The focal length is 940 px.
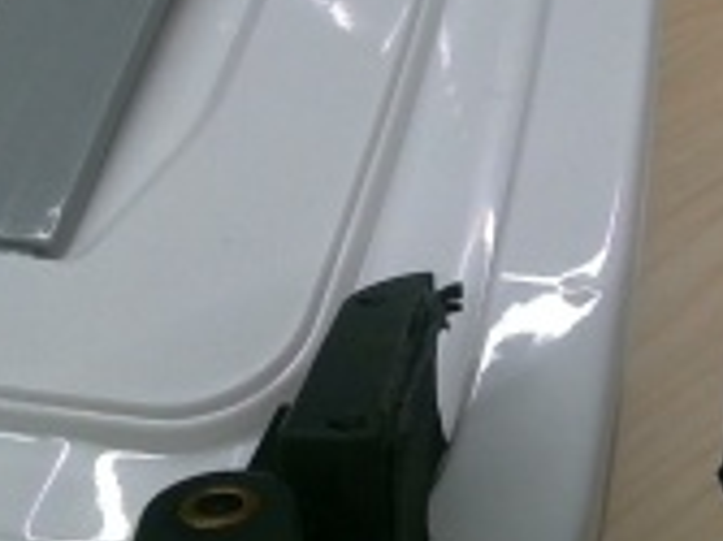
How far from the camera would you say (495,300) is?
101 mm

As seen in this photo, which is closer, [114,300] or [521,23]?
[114,300]

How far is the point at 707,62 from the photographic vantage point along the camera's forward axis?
31.7cm

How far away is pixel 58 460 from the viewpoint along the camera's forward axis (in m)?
0.100

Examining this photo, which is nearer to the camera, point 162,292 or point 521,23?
point 162,292

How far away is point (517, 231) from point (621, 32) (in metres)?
0.046

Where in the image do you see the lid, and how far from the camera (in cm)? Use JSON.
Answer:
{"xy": [244, 119], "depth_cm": 13.5}

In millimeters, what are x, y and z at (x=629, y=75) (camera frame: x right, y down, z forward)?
(37, -27, 127)

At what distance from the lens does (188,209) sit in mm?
121

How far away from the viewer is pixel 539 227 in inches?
4.24

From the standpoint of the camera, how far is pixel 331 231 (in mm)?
115

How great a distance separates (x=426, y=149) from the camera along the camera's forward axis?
0.417 ft

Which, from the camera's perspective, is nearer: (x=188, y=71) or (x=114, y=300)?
(x=114, y=300)

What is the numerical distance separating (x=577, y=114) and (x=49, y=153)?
6.8 cm

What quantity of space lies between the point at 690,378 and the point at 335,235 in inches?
6.48

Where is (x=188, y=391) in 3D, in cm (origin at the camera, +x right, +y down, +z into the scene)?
(-1.7, 1.3, 10.0)

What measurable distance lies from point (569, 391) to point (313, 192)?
44mm

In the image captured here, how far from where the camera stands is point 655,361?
0.826 ft
